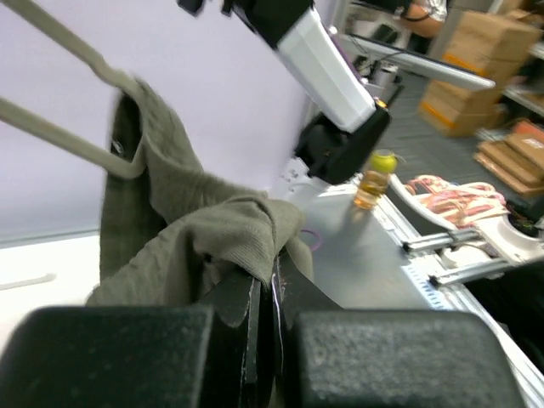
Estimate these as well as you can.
Locate the cloth with one point. (x=204, y=229)
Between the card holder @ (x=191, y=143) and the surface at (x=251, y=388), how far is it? I can't spot any card holder.
Which has the lower depth value, the surface at (x=463, y=303) or the surface at (x=521, y=112)? the surface at (x=463, y=303)
Checking: how far is the surface at (x=14, y=201) from my camera right now? ~692 mm
